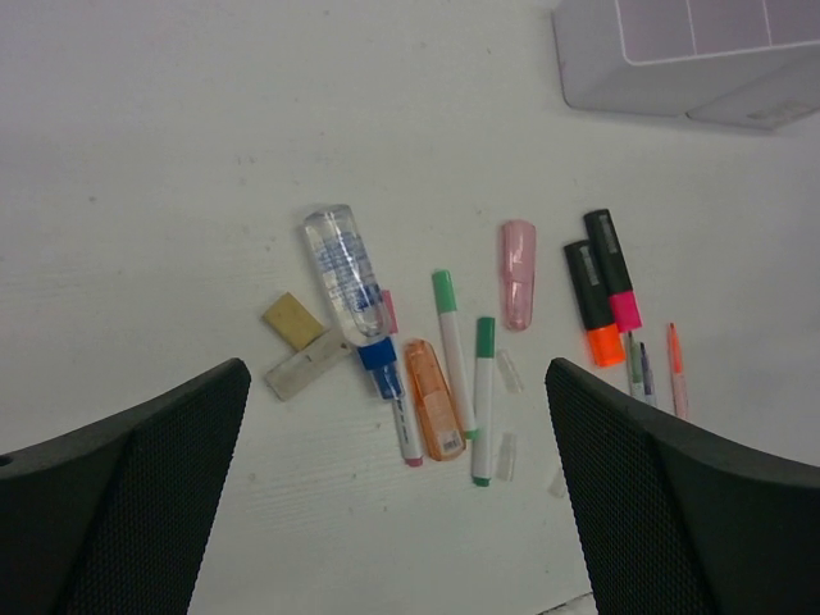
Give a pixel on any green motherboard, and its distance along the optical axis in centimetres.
I don't see the green motherboard anywhere in the frame.
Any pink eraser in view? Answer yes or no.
Yes
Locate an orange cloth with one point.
The camera can't see the orange cloth from here.
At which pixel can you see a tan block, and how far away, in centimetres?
<294, 319>, 31 cm
